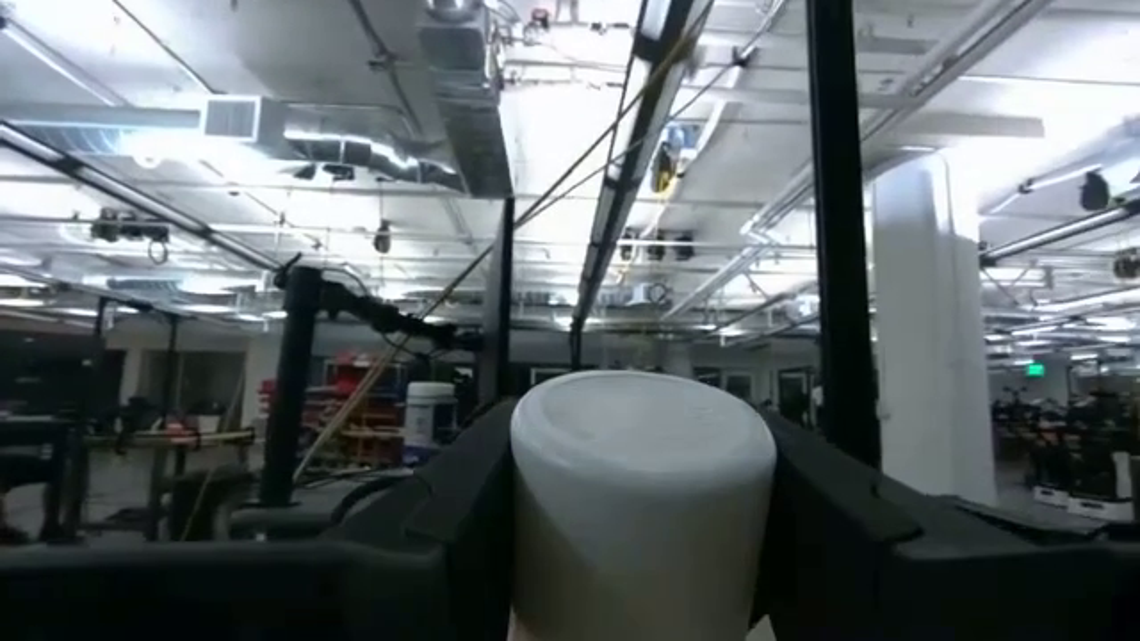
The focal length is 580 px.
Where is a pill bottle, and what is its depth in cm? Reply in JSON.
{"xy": [643, 503], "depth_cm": 7.4}
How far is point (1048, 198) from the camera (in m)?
3.68
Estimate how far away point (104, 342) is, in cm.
328.5
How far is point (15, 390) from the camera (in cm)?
307.0
